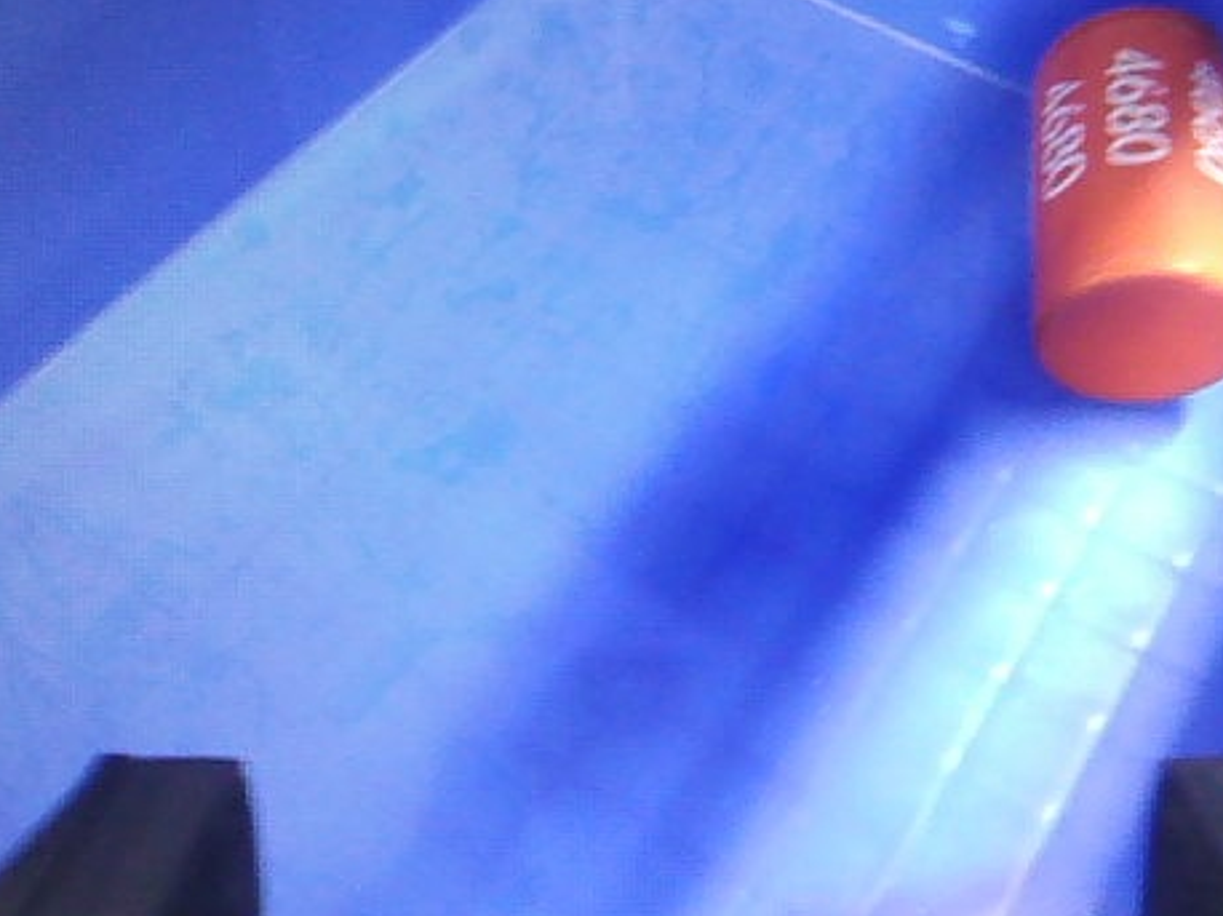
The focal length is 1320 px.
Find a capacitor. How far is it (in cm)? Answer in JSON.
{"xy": [1144, 198], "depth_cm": 30.0}
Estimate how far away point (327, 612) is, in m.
0.288
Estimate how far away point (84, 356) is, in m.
0.283
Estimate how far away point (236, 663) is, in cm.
27.9
